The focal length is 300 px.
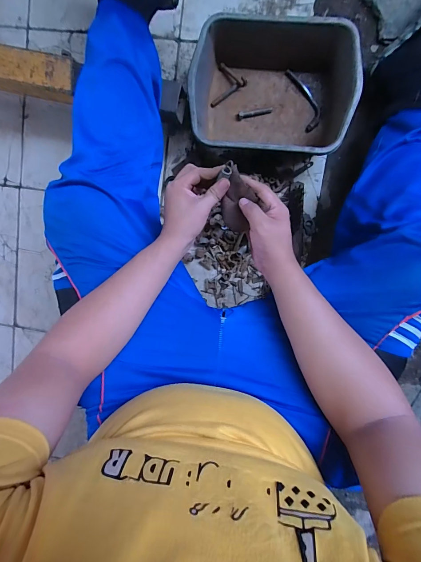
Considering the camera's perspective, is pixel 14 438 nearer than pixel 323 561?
No

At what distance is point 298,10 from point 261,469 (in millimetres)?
916

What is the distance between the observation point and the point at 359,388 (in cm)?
38.0

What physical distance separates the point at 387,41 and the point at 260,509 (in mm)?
899

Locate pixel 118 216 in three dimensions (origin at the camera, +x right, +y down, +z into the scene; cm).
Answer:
(-15.5, -10.9, 50.5)

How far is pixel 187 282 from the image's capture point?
22.36 inches

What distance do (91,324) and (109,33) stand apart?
51.0 centimetres

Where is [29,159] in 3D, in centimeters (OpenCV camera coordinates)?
(-49.6, -33.2, 82.3)

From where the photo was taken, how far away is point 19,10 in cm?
77.3

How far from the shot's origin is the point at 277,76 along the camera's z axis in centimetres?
71.8

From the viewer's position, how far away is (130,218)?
0.51m

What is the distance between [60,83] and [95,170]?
0.29 m

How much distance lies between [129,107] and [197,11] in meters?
0.40

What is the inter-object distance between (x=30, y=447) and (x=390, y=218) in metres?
0.60

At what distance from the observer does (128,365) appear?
467 mm

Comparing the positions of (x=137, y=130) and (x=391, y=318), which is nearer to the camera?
(x=391, y=318)

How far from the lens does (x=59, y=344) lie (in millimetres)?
394

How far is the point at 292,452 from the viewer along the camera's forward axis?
36.8cm

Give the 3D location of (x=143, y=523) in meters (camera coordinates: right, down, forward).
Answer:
(-0.048, 0.172, 0.214)

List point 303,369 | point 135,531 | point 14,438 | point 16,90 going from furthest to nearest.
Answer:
point 16,90
point 303,369
point 14,438
point 135,531

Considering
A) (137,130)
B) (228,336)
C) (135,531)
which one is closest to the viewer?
(135,531)

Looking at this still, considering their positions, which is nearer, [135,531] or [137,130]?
[135,531]

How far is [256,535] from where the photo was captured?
22.3cm
